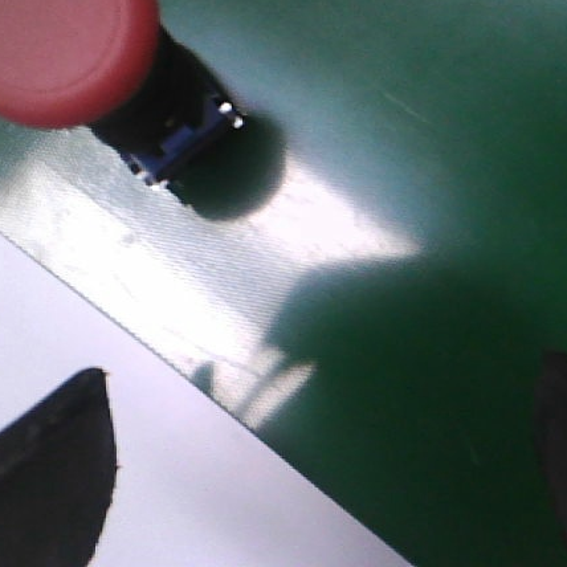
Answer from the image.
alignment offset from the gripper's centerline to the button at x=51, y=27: 4.3 cm to the left, 6.5 cm up
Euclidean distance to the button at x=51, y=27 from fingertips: 7.9 cm
